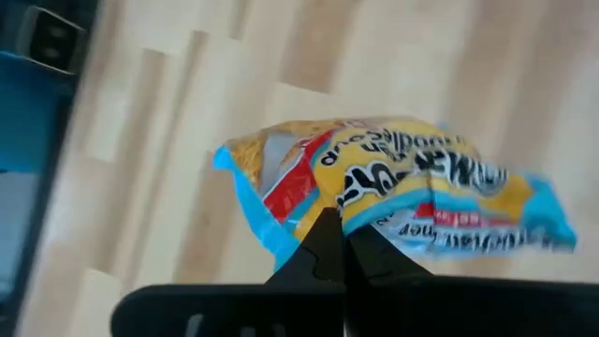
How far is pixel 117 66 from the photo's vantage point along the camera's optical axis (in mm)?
280

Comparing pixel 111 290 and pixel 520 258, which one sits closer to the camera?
pixel 520 258

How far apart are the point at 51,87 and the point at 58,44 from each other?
0.166ft

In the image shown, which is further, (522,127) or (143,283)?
(143,283)

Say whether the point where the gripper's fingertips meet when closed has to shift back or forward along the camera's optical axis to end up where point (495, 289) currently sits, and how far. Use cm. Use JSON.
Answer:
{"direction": "back", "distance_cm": 7.5}

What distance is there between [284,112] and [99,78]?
186mm

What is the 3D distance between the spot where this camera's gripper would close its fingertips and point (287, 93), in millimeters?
169

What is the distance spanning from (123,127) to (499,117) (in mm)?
321

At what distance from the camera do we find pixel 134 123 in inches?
10.87

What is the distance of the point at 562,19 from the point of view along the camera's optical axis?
21.8cm

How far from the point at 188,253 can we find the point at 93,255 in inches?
3.88

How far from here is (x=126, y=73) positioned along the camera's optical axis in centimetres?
27.9

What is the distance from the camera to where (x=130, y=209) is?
0.274 metres

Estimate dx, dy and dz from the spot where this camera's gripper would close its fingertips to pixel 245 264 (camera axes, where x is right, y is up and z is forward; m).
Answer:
(-0.064, -0.061, 0.145)

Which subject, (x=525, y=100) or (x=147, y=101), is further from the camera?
(x=147, y=101)

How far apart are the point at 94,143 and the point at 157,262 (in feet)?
0.423

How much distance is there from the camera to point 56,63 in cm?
26.0

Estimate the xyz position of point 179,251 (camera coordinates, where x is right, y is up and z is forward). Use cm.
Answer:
(-11.4, -7.2, 26.5)

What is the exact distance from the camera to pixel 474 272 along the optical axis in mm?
224

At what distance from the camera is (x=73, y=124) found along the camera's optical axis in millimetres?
287

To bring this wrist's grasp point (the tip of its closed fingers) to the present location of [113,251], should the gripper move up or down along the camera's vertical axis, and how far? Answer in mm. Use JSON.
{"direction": "down", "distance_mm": 56}

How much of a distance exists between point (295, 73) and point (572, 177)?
0.730ft

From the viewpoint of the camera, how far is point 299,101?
0.824ft

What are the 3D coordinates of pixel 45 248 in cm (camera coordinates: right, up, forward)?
(-25.7, -7.6, 28.9)

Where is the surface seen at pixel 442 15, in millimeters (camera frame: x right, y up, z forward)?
(105, 122, 233)
